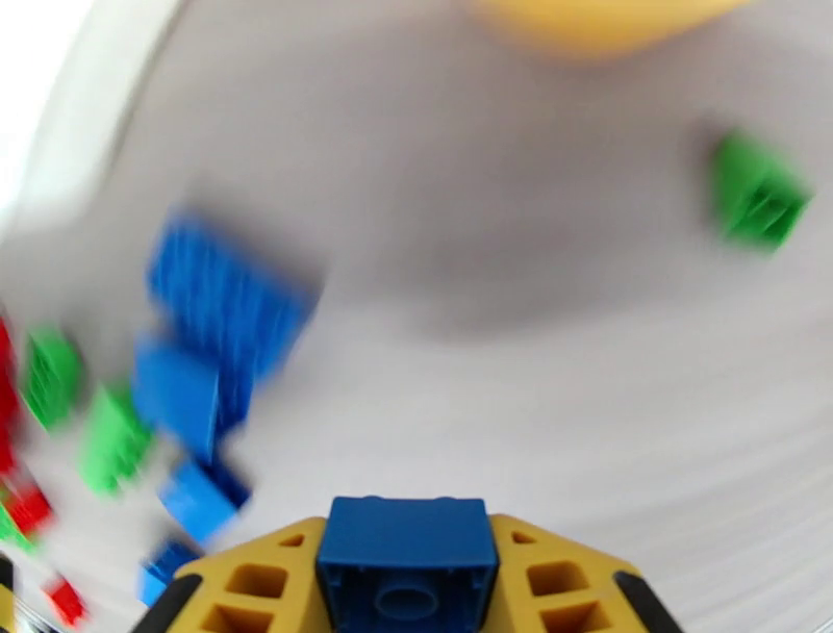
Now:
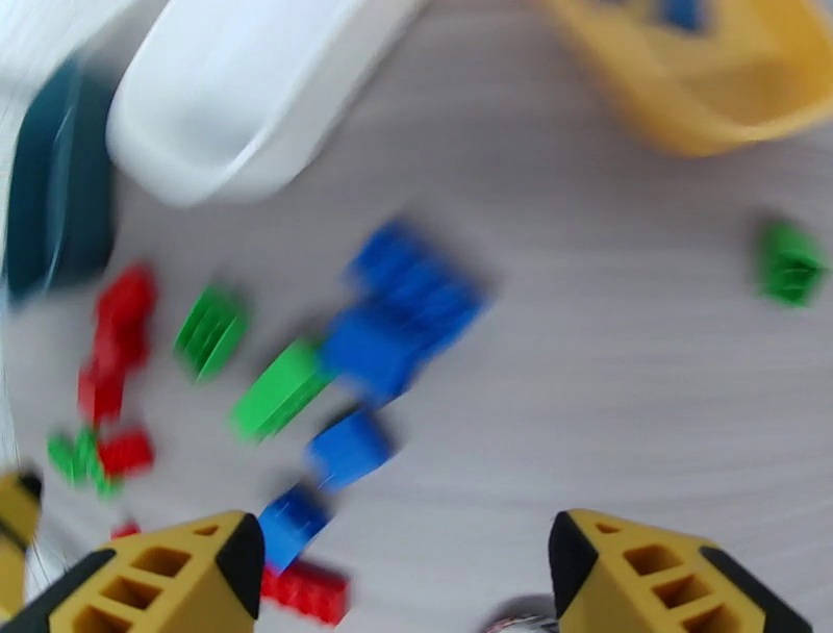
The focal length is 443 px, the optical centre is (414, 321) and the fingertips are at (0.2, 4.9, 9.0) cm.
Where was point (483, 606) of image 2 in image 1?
out of view
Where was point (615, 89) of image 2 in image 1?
out of view
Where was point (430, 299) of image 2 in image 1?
[235, 309]
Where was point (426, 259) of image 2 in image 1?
[221, 256]
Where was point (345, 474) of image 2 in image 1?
[202, 522]
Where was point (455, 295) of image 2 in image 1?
[265, 299]
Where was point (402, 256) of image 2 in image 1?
[192, 257]
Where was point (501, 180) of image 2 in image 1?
[315, 130]
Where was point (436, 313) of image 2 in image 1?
[246, 327]
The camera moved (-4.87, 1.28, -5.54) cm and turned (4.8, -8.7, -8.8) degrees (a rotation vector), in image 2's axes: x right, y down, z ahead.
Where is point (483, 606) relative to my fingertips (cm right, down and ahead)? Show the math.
Match in image 1: out of view, so can't triangulate
Estimated depth ≈ 22.1 cm
Right of the camera ≈ 4.2 cm
Down from the camera ≈ 17.3 cm
From the fingertips = (right, down, depth) − fingertips = (4.2, 17.3, 22.1) − (0.2, 4.9, 9.0) = (4.0, 12.4, 13.1) cm
If I closed now, would that point be between the fingertips? no
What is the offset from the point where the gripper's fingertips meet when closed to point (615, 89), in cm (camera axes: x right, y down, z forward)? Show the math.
Match in image 1: out of view, so can't triangulate
Estimated depth ≈ 18.4 cm
Right of the camera ≈ 10.4 cm
Down from the camera ≈ -12.0 cm
From the fingertips = (right, down, depth) − fingertips = (10.4, -12.0, 18.4) − (0.2, 4.9, 9.0) = (10.2, -16.9, 9.4) cm
If I closed now, would that point be between the fingertips? no
